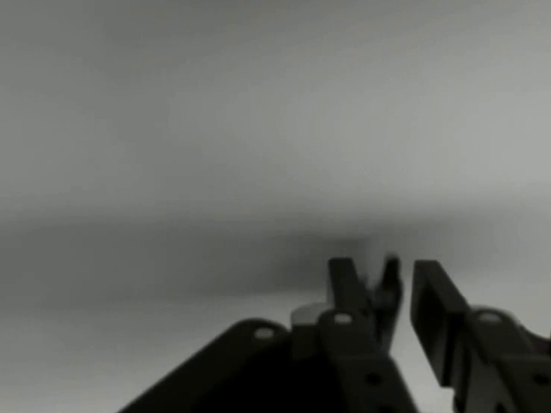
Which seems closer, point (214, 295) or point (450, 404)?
point (214, 295)

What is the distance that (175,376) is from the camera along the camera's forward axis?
10.5 cm

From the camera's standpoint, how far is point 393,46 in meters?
0.138

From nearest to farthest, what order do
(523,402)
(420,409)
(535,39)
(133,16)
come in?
(523,402) → (133,16) → (535,39) → (420,409)

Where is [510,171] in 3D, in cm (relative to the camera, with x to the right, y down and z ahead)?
(7.1, -1.1, 16.6)

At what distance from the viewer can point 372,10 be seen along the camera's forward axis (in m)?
0.132

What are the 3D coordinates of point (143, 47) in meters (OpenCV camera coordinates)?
(-0.030, -0.036, 0.127)

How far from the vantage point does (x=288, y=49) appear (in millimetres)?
133

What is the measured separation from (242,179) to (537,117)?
8.6 centimetres

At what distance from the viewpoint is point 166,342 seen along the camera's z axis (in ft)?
0.588

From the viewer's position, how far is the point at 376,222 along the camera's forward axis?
0.168 m

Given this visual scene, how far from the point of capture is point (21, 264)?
0.502ft

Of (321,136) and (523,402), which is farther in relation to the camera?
(321,136)

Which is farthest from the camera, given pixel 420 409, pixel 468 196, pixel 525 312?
pixel 420 409

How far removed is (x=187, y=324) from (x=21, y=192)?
0.215 ft

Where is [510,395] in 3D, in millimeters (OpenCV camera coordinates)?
(40, 32, 92)

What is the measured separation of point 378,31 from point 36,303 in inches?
4.77

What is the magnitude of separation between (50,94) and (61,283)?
5.7 cm

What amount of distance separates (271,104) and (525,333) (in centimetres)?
8.1

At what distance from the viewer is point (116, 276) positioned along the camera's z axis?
0.529 feet

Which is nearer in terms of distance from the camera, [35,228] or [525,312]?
[35,228]

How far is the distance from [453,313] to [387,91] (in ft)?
0.194

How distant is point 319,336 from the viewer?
0.120 m
